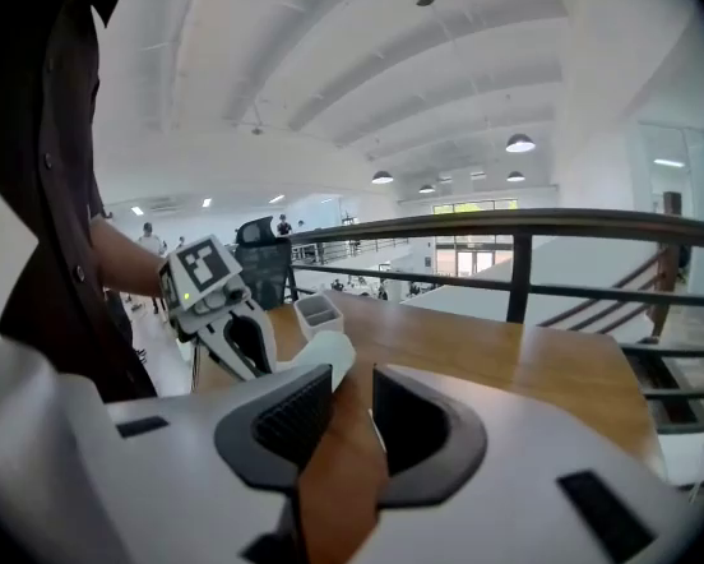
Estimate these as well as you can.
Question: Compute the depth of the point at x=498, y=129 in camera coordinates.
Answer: 3.11 m

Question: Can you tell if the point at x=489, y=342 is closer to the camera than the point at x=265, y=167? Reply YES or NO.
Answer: YES

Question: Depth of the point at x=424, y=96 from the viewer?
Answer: 2.80 m

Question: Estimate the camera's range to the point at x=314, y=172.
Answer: 4.67 m

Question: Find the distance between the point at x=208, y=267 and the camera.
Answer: 0.19 m

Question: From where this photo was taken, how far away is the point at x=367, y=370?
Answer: 0.35 m

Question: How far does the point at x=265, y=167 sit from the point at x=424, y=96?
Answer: 3.91 m

